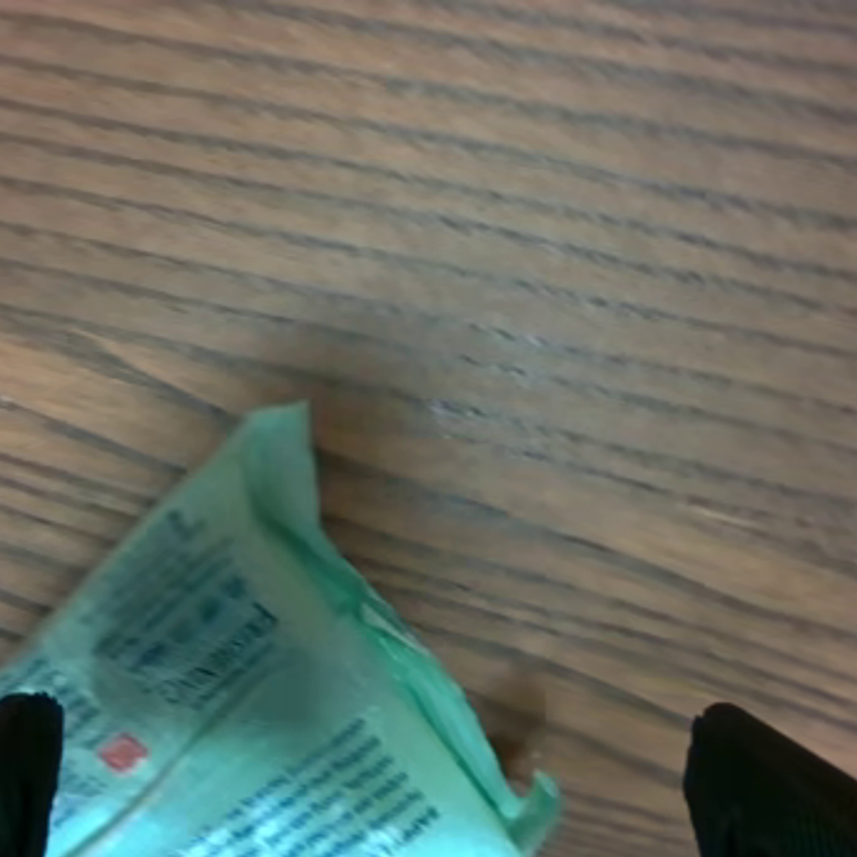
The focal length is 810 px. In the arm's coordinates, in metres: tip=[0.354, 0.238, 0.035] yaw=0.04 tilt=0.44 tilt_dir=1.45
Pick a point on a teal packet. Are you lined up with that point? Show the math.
Teal packet: pixel (282, 818)
Spot straight below the gripper: (361, 653)
Gap right in the image ≈ -0.013 m
Gap up in the image ≈ -0.021 m
Image right, in the arm's axes = (cos(yaw), sin(yaw)) = (cos(0.04), sin(0.04)) = (0.999, 0.040)
Image up, in the arm's axes = (-sin(yaw), cos(yaw)) = (-0.040, 0.999)
Move = gap right × image right + gap up × image up = -0.013 × (0.999, 0.040) + (-0.021) × (-0.040, 0.999) = (-0.012, -0.021) m
Target = tip + move = (0.354, 0.238) + (-0.012, -0.021) = (0.342, 0.217) m
Length of the move = √((-0.012)² + (-0.021)²) = 0.024 m
Lined up (within 0.02 m)? 0.024 ≥ 0.02, so no
